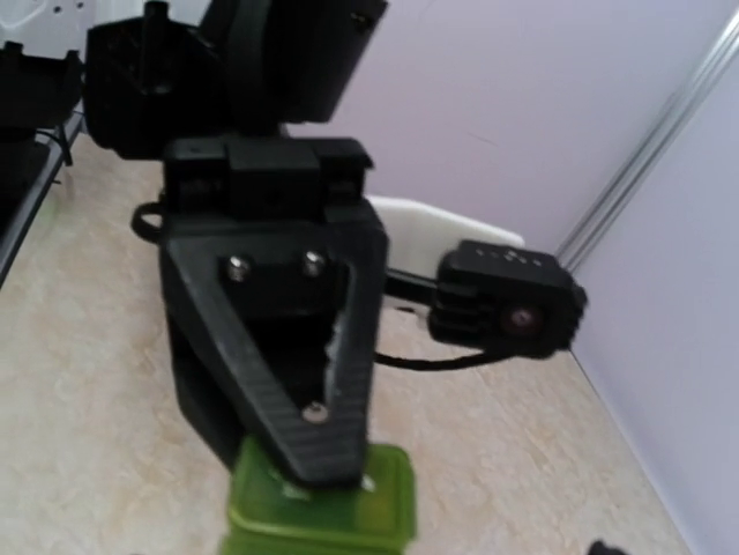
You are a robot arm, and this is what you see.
**Question:** whats closer to the camera pixel column 696, row 76 or pixel column 29, row 429
**Answer:** pixel column 29, row 429

**Question:** Camera-to-pixel column 49, row 528 range? Report lengths in cm.
**Answer:** 28.3 centimeters

**Question:** Range to pixel column 502, row 380? Report lengths in cm.
**Answer:** 66.3 centimeters

**Question:** What is the distance between pixel column 504, row 485 and pixel column 29, row 429, measured point to point? Report lengths in cm.
**Answer:** 39.4 centimeters

**Question:** Depth of pixel column 504, row 485 from the viewer? Report lengths in cm.
**Answer:** 51.3 centimeters

**Question:** Compared with pixel column 148, row 504, is pixel column 443, row 530 closer to the camera?
**Answer:** nope

